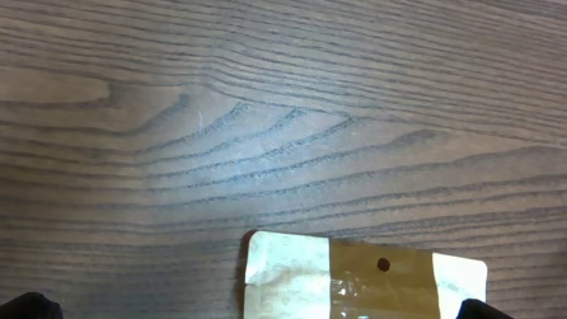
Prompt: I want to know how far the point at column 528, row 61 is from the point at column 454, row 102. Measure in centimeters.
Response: 6.1 centimeters

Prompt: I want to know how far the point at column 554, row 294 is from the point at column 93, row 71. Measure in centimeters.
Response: 31.3 centimeters

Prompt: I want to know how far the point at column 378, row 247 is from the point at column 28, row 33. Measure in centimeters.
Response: 21.3 centimeters

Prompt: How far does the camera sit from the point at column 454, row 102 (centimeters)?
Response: 25.9 centimeters

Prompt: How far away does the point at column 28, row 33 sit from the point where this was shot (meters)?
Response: 0.193 meters

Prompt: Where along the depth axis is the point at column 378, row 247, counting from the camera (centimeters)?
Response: 23.6 centimeters

